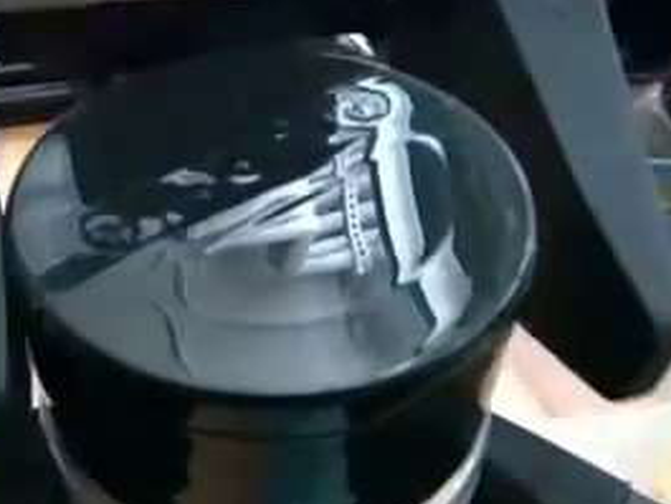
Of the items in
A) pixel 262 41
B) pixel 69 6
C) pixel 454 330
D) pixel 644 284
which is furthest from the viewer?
pixel 262 41

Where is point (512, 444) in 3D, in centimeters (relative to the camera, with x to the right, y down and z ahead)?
(1.7, 2.0, 8.8)

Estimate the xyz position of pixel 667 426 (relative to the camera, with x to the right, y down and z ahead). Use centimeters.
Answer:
(9.2, 5.0, 25.6)

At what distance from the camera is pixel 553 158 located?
95mm

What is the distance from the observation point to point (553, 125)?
9.5 centimetres

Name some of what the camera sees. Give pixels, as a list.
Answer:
- black-capped glass spice jar (262,378)

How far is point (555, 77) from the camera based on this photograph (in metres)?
0.098

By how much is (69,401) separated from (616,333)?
55 mm

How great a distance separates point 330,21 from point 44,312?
88 millimetres

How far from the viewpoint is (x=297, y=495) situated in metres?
0.066

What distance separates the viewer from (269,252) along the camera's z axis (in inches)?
2.70

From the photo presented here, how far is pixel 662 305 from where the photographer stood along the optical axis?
0.278ft

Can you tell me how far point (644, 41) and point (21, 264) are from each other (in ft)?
0.427

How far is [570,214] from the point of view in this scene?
93mm

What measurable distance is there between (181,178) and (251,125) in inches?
0.40

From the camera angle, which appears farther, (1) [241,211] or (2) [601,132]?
(2) [601,132]

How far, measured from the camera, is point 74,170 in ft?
0.243

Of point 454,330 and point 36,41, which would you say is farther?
point 36,41
